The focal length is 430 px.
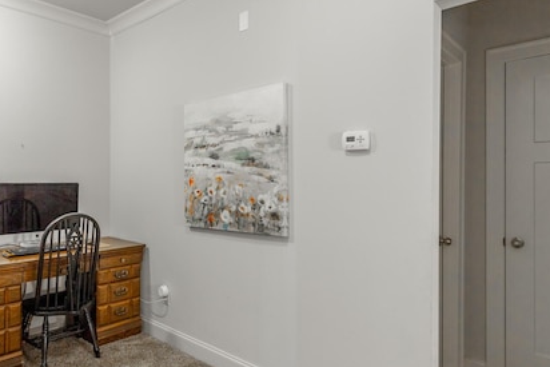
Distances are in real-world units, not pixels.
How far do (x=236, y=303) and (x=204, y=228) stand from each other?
531 millimetres

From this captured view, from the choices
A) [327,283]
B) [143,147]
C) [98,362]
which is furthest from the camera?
[143,147]

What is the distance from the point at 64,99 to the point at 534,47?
3.26m

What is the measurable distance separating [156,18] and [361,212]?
2.20 metres

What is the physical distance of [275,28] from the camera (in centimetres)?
244

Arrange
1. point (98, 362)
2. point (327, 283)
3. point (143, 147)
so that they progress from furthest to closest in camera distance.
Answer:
point (143, 147) → point (98, 362) → point (327, 283)

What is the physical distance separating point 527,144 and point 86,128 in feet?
10.4

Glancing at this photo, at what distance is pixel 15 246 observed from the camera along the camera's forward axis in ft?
9.35

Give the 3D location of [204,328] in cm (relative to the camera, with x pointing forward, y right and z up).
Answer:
(287, -48, -99)

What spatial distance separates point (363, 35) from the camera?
6.95ft

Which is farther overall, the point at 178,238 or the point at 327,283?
the point at 178,238

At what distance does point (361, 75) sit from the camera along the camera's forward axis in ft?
6.97

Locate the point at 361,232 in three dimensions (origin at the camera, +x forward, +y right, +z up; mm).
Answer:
(2140, 403, -237)

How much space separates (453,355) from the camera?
112 inches

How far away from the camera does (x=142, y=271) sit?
3.33 meters

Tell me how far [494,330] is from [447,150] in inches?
44.9

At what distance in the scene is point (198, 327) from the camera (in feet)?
9.55

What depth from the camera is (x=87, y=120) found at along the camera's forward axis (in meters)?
3.44

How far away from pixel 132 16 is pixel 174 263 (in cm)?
202

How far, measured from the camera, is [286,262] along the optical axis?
95.4 inches

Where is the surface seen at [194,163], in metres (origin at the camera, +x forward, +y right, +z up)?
(2.86, -0.56, 0.14)

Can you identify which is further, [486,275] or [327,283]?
[486,275]

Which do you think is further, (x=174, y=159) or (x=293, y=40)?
(x=174, y=159)
